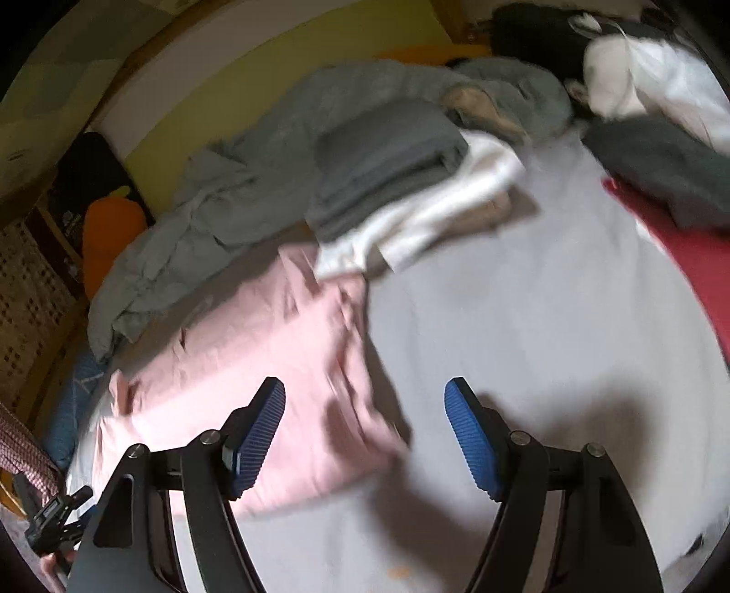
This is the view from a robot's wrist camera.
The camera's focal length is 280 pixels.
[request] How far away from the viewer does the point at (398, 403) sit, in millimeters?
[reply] Approx. 161 mm
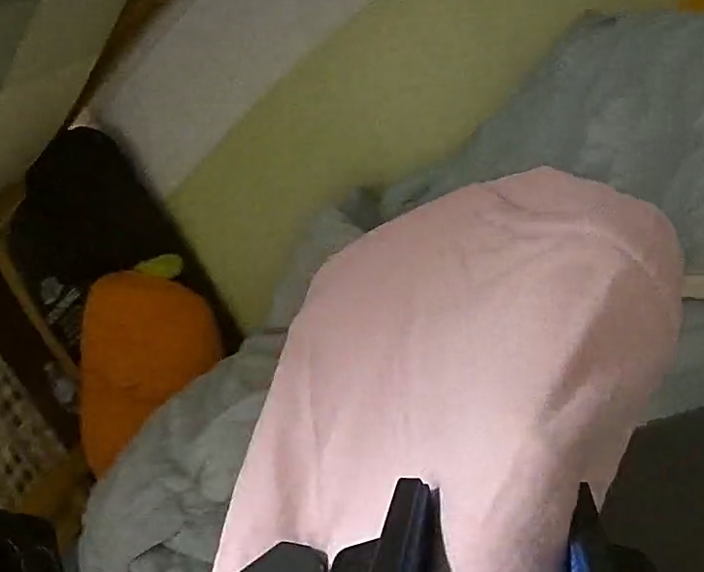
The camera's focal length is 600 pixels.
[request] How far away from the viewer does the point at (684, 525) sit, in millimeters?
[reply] Approx. 179 mm
